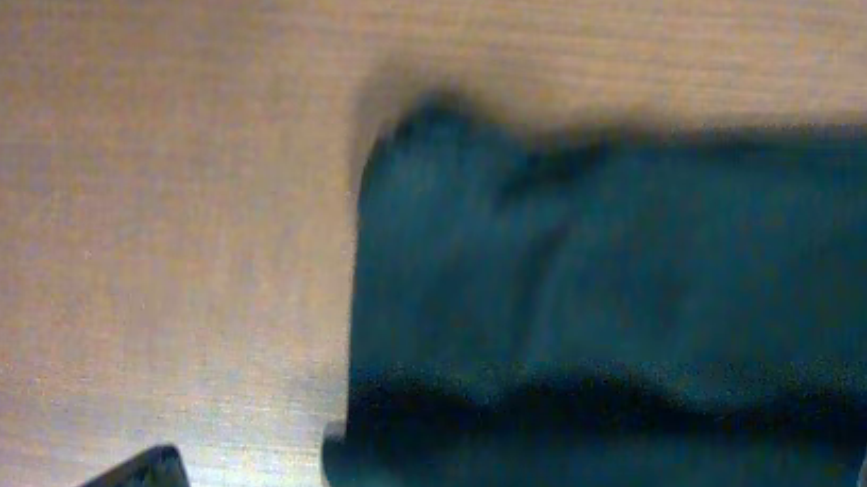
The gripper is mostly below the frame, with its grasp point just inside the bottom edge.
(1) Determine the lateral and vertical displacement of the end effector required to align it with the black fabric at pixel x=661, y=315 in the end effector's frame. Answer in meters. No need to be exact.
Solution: 0.05 m right / 0.06 m down
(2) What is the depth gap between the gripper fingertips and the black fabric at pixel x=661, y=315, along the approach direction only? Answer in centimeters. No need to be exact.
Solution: around 14 cm
